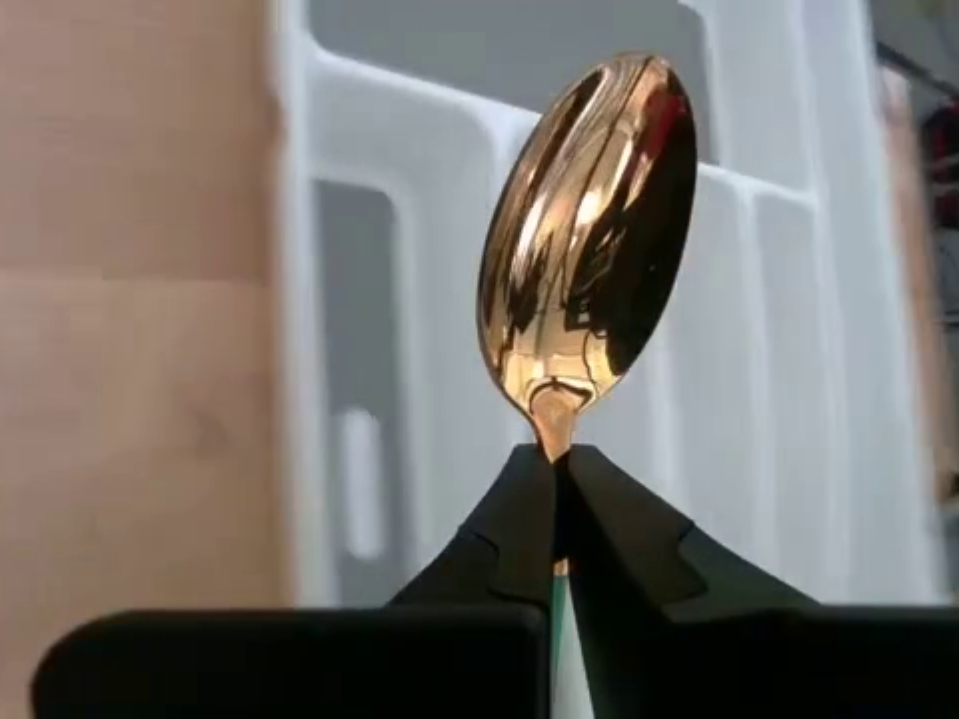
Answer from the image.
<question>Length of the gold spoon, in centimeters? Reply in plain English.</question>
<answer>6 cm end to end.</answer>
<question>How much distance separates the camera from the gold spoon, in centimeters? Reply in plain English.</question>
<answer>Somewhere near 10 cm.</answer>
<question>Can I get the width of the gold spoon, in centimeters? Reply in plain English.</question>
<answer>Looks like 3 cm.</answer>
